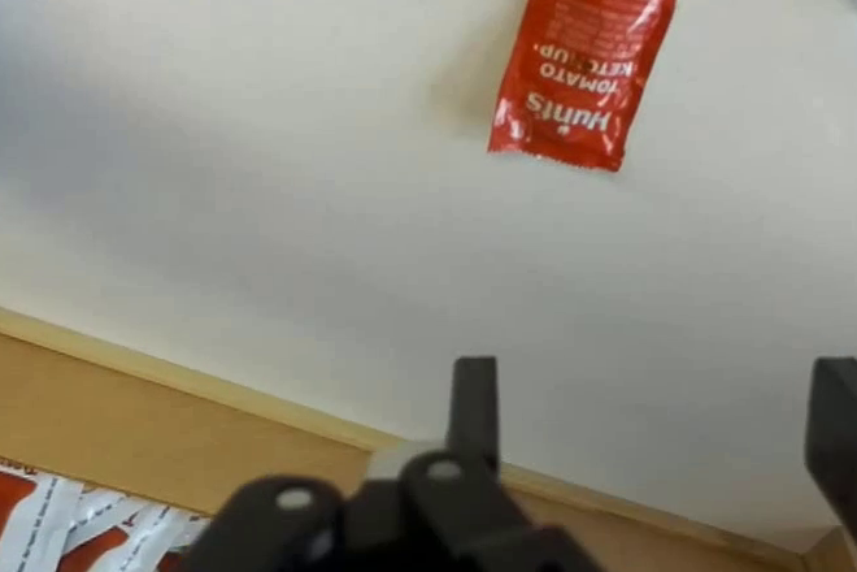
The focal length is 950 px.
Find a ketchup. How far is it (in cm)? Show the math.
Position in the image: (596, 27)
Endpoints: (524, 12), (658, 51)
Size in the image = √((658 − 524)² + (51 − 12)²) = 140 px
Real size ≈ 3.4 cm
Depth = focal length × real size ÷ size in the image = 950 × 3.4 ÷ 140 = 23.1 cm
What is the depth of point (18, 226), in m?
0.261
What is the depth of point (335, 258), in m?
0.273
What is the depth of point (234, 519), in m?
0.113
